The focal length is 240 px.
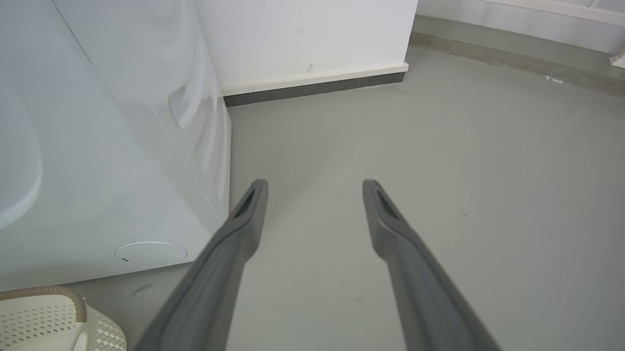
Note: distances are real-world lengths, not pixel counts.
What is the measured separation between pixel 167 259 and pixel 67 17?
41.1 centimetres

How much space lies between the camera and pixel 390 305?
0.450 metres

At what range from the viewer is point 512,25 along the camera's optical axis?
46.10 inches

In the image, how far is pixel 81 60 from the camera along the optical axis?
0.188 m

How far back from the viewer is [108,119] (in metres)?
0.227

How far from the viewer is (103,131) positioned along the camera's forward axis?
0.770 ft

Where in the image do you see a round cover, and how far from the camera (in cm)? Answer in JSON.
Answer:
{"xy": [150, 253], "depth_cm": 42.7}

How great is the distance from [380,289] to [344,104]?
640 millimetres

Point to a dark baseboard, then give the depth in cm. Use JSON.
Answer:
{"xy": [318, 87], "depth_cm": 91.5}

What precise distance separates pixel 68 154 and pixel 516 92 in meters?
1.271

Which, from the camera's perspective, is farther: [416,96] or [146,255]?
[416,96]

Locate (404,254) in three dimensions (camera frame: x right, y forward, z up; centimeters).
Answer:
(3.0, 7.6, -2.6)

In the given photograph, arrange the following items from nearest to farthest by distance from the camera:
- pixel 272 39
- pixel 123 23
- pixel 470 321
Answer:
pixel 470 321
pixel 123 23
pixel 272 39

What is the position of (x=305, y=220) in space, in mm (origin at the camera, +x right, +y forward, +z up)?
(-12, 579, -113)

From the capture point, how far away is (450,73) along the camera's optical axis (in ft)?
3.310

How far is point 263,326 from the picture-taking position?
0.435 meters

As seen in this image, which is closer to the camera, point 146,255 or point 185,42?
point 146,255

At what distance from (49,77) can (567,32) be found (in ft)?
5.887

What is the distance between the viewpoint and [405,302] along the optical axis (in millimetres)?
70
